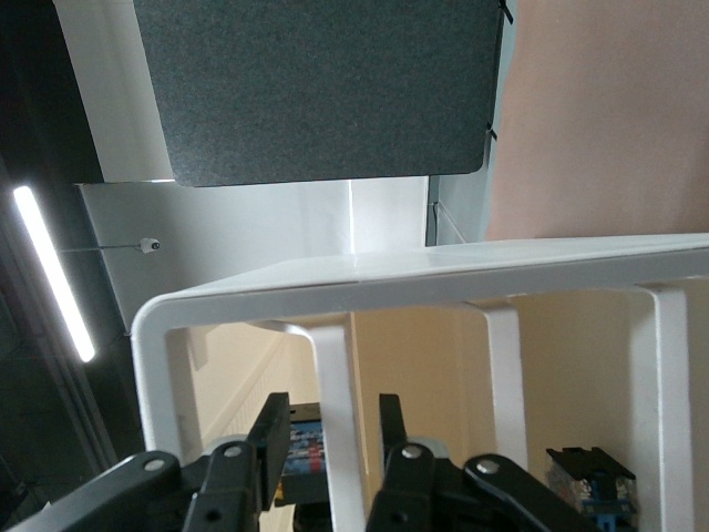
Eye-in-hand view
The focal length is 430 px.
how far is the point at (500,481) from the point at (573,52) in real life
Reply in plain English. distance from the point at (573,52) to the point at (500,481) is roughly 417 millimeters
how far is the point at (687,120) from the point at (233,436) in real life
Reply in plain English. distance from the point at (233,436) to the point at (687,120) is roughly 318 millimeters
how far is the point at (342,392) from the point at (304,461) in real life
Reply in plain English. distance from the point at (304,461) to the point at (342,392) is roughly 67 millimeters
hey which is further back, the point at (500,481) or the point at (342,392)
Reply in plain English. Between the point at (500,481) and the point at (342,392), the one lying at greater depth is the point at (342,392).
What's the range from the camera to the point at (265,448)? Reply in plain English. The distance between the lens and the point at (265,448) is 128 millimeters.
what depth is the point at (304,461) at
Reply in plain English. Measured from the camera, the point at (304,461) is 198 millimeters away.
How far does the point at (233,436) lie from the point of view of this shot? Reply in plain English. The point at (233,436) lies at roughly 144 millimeters from the camera.
i need the depth for the point at (573,52)
Reply in plain English. The image puts the point at (573,52) at a depth of 391 millimeters.
